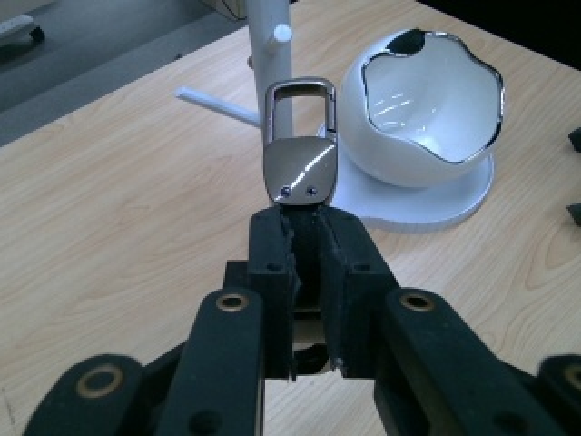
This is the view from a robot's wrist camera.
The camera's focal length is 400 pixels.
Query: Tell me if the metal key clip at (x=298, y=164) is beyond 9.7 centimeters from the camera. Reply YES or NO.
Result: YES
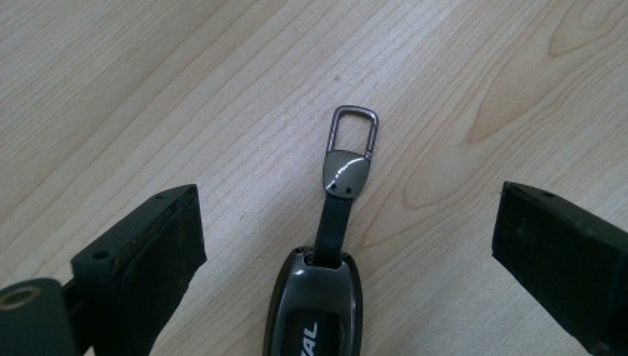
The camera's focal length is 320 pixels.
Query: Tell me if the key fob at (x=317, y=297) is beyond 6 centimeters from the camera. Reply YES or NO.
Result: YES
